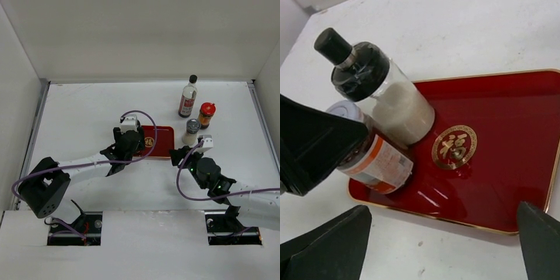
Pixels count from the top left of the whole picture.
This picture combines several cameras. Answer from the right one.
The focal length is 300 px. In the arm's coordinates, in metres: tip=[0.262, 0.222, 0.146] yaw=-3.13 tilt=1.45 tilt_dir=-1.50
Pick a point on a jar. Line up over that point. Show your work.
Jar: pixel (371, 160)
Where the gripper would land: (522, 268)
Gap right in the picture ≈ -0.111 m
Gap up in the picture ≈ 0.098 m
Picture right, in the arm's axes = (cos(yaw), sin(yaw)) = (cos(-3.13), sin(-3.13)) = (-1.000, -0.012)
Picture up, in the arm's axes = (-sin(yaw), cos(yaw)) = (0.012, -1.000)
Move = gap right × picture right + gap up × picture up = -0.111 × (-1.000, -0.012) + 0.098 × (0.012, -1.000) = (0.112, -0.097) m
New position = tip + move = (0.262, 0.222) + (0.112, -0.097) = (0.374, 0.125) m
Length of the move = √(0.112² + (-0.097)²) = 0.148 m
Lined up before the move (within 0.02 m)? 0.148 ≥ 0.02, so no
